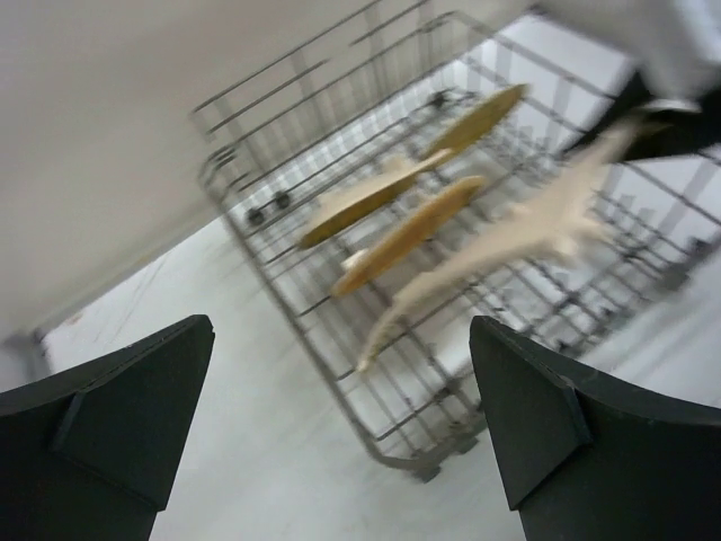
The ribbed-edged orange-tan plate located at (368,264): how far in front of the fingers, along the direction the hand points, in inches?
8.7
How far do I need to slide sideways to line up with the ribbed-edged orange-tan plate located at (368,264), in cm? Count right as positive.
1.3
